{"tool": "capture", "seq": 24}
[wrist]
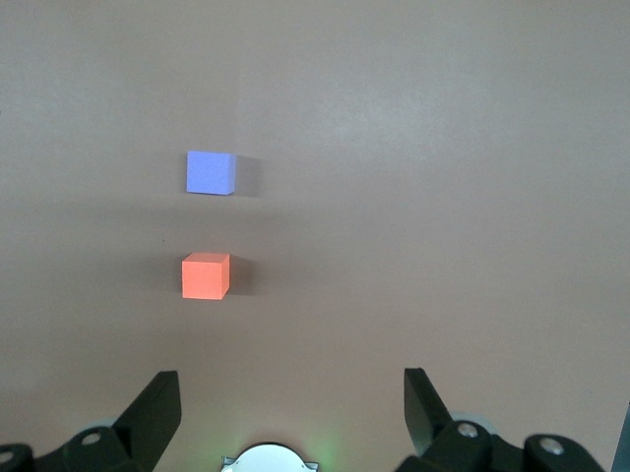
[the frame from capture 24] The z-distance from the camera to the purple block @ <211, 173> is 55.9 centimeters.
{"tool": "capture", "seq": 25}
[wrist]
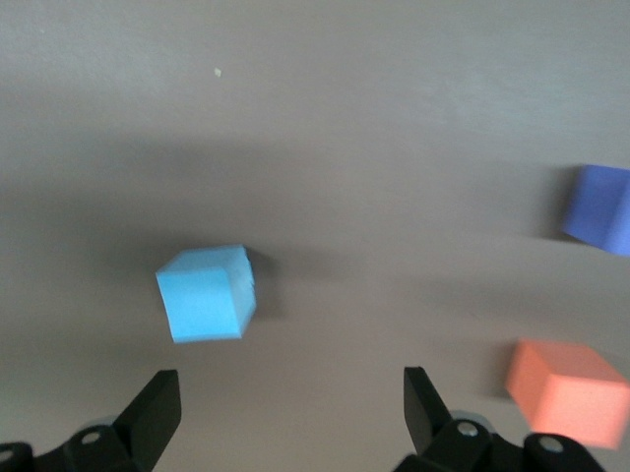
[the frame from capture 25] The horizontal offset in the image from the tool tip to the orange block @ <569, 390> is 21.5 centimeters to the right.
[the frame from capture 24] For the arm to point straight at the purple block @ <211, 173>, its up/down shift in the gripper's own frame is 10.7 centimeters up.
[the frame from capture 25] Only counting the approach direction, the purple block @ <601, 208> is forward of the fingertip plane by 12.6 centimeters.
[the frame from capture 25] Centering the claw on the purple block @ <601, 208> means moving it 22.5 centimeters to the right and 6.8 centimeters up.
